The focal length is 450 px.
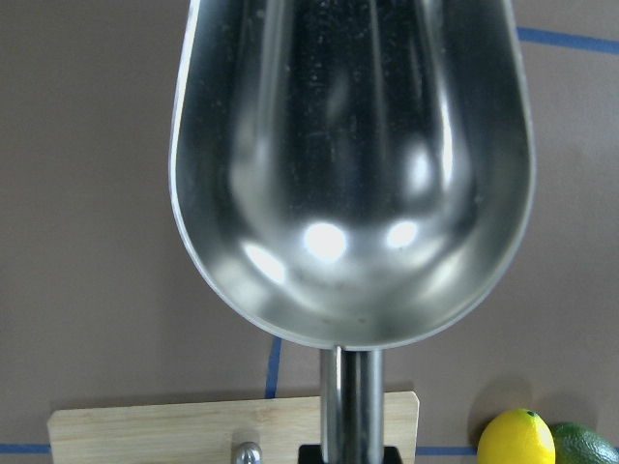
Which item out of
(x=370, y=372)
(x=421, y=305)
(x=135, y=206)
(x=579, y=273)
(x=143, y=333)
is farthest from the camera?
(x=579, y=273)

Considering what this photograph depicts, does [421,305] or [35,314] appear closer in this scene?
[421,305]

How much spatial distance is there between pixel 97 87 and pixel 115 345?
213 mm

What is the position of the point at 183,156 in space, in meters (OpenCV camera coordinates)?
(-0.040, -0.023, 0.139)

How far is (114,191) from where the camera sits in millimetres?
353

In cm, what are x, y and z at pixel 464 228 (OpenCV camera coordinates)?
(5.3, -0.1, 15.3)

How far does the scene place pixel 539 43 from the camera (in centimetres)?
35.9

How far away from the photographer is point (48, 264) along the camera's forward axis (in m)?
0.36

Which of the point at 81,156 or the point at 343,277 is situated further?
the point at 81,156

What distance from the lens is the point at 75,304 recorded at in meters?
0.37

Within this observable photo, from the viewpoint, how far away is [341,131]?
0.504 feet

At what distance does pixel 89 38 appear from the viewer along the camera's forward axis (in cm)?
32.3

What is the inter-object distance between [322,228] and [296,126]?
0.04 metres

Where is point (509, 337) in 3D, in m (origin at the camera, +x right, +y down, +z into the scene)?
(0.190, 0.103, 0.428)

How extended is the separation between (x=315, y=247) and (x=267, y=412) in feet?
0.98

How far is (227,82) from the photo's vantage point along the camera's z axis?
0.487 ft

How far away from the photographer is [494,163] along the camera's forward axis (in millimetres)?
153

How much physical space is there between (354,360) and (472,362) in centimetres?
35.7

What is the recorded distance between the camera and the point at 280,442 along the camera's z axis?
411 mm

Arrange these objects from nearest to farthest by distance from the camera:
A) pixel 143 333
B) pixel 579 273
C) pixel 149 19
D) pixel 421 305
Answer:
pixel 421 305 → pixel 149 19 → pixel 143 333 → pixel 579 273

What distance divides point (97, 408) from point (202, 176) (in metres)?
0.34

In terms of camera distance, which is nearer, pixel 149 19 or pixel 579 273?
pixel 149 19

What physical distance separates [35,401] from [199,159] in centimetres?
36.5
